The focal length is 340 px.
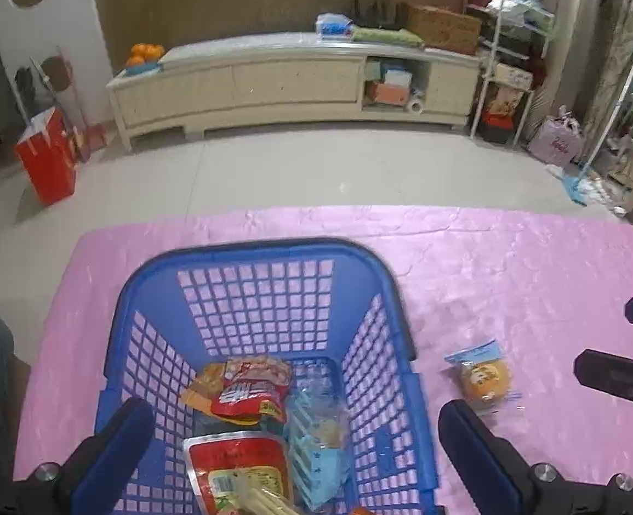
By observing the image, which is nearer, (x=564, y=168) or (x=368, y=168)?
(x=368, y=168)

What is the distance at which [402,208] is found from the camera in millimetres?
450

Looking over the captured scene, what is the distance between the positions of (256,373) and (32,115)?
6.541 feet

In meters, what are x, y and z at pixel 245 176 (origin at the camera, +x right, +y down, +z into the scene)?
(-0.265, -0.311, 1.237)

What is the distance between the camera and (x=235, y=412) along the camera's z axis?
0.212 meters

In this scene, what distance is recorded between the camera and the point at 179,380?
241 millimetres

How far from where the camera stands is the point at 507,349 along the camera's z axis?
312mm

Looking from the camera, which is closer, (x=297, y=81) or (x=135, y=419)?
(x=135, y=419)

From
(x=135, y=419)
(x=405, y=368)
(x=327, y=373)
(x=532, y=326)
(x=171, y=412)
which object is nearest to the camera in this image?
(x=135, y=419)

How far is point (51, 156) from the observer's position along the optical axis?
104.2 centimetres

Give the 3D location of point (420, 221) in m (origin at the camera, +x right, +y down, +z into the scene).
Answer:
(0.138, -0.050, 0.435)

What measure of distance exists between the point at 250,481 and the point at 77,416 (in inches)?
7.84

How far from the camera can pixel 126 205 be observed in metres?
1.139

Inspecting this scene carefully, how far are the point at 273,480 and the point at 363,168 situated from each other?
123.2 centimetres

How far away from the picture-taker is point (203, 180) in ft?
4.021

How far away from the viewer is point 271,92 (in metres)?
1.349

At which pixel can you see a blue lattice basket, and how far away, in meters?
(404,400), 0.163 meters

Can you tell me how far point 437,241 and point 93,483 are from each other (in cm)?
42.1
